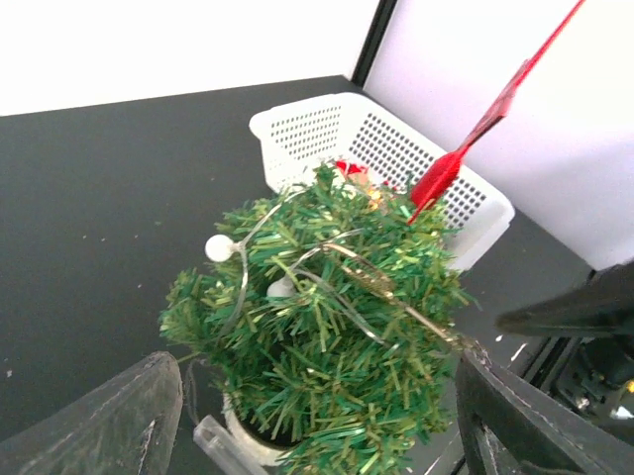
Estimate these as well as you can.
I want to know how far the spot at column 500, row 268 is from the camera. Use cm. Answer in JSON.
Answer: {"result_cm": 64.4}
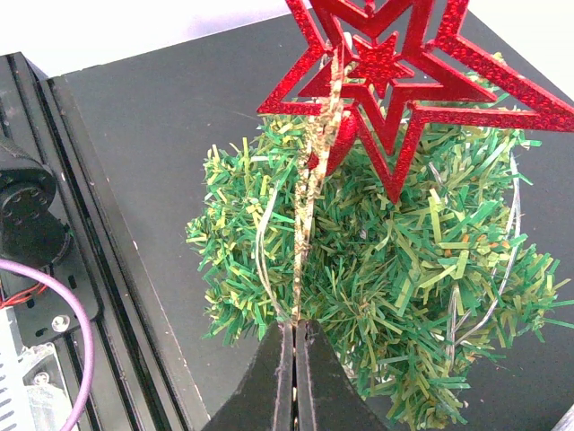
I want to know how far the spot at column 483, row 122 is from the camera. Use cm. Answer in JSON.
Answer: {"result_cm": 8.5}
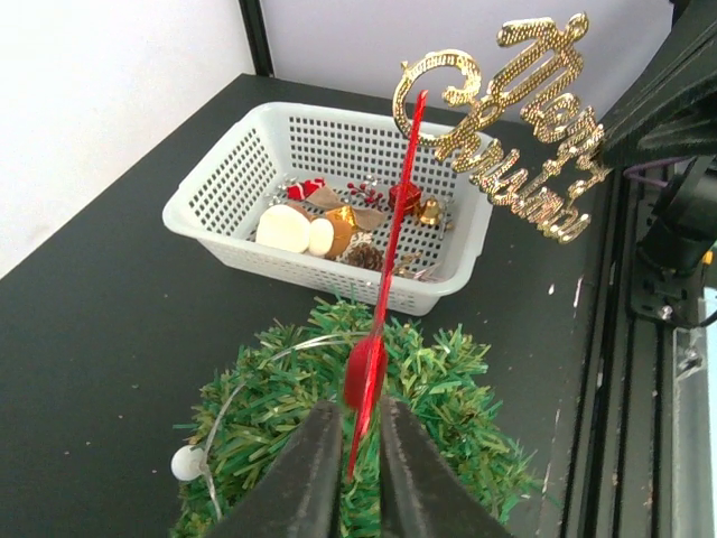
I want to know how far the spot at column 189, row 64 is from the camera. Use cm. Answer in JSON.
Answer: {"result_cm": 77.5}
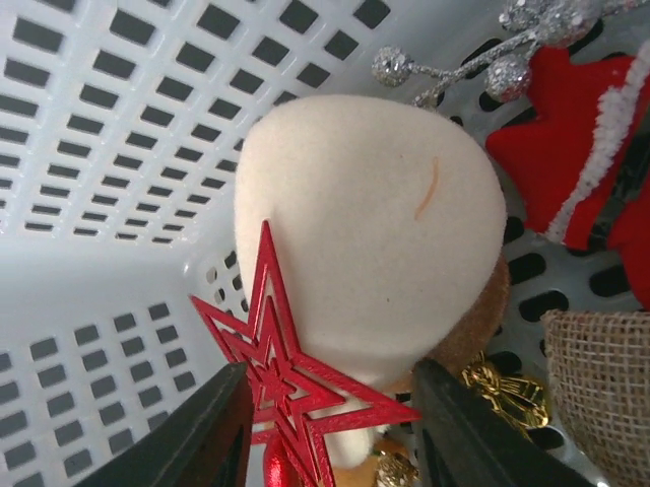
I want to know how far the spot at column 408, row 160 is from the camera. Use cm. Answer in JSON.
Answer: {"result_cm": 8.0}
